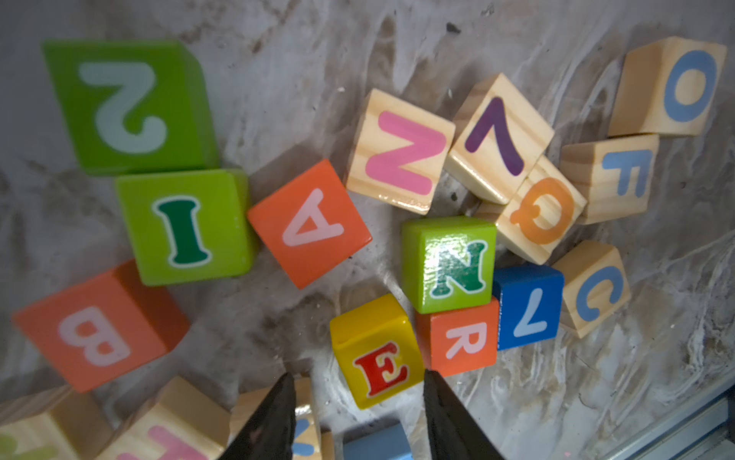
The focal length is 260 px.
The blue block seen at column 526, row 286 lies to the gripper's right.
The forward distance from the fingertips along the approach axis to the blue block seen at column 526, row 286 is 0.023 m.
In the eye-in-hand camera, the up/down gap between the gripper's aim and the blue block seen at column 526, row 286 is 0.025 m up.
